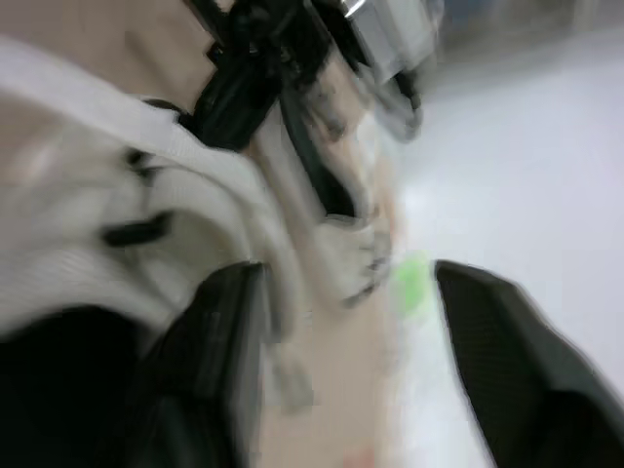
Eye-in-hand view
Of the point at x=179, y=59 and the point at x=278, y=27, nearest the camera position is the point at x=278, y=27.
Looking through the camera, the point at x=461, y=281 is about 8.6 cm away.
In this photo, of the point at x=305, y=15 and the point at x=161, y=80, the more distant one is the point at x=161, y=80.
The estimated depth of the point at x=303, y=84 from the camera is 18.0 cm.
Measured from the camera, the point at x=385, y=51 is 15.4 cm away.
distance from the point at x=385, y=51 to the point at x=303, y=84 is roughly 4.3 cm
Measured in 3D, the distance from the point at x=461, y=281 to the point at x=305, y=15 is 12.9 cm.
